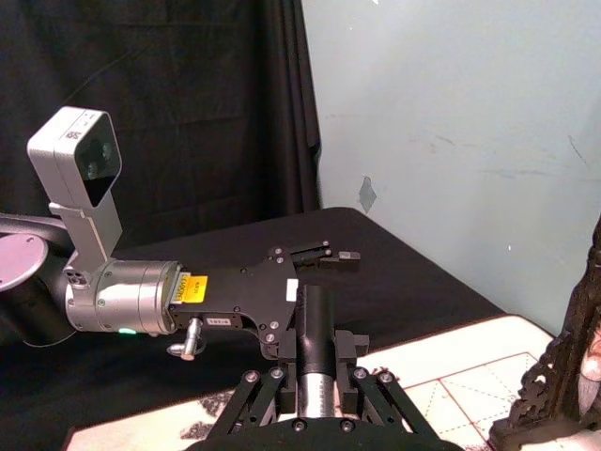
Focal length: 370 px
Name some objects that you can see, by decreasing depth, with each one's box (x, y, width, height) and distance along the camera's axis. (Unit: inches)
1. black curtain: [0, 0, 319, 247]; 34.3 in
2. ornate dark wooden frame: [489, 218, 112, 233]; 11.0 in

